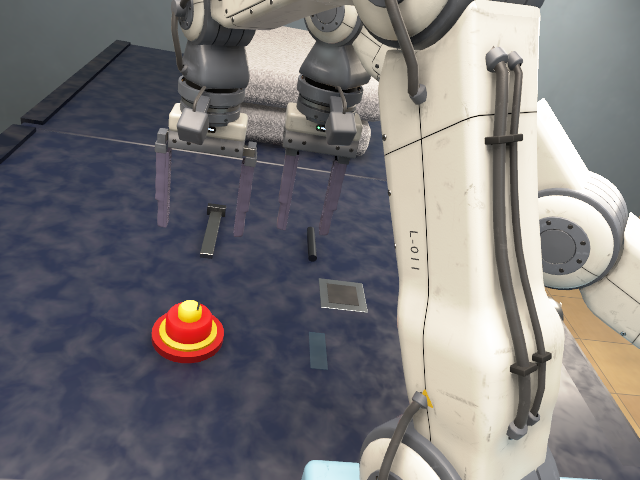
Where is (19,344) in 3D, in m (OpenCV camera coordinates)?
(-0.394, 0.137, 0.692)

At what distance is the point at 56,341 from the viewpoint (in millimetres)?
708

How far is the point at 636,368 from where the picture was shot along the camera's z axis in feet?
7.83

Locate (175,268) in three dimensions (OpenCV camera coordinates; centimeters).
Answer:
(-24.3, 4.8, 88.7)

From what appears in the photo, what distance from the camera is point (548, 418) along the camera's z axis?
0.33 m

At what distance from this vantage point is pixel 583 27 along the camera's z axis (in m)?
2.21

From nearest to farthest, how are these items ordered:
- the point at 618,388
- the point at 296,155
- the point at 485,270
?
the point at 485,270 < the point at 296,155 < the point at 618,388

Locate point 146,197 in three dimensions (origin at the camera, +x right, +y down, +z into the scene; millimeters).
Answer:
(-349, -85, 1062)

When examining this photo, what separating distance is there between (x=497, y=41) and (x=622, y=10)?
7.854 ft

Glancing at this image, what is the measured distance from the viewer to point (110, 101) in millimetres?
1452

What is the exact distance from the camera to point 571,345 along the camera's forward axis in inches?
35.90

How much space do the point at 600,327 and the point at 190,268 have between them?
2379 millimetres

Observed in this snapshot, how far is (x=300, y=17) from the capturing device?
0.44m

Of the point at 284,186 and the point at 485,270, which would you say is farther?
the point at 284,186

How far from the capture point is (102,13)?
6.848 ft

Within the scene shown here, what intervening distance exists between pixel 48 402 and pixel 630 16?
99.09 inches

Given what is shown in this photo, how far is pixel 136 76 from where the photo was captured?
5.466 ft

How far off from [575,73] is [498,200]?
7.854ft

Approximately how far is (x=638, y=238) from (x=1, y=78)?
247.0cm

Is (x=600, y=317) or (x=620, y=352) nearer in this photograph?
(x=600, y=317)

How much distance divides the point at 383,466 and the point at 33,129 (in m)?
1.18

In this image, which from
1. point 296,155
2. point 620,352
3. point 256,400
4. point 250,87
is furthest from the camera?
point 620,352

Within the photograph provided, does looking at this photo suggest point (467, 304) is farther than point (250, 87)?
No
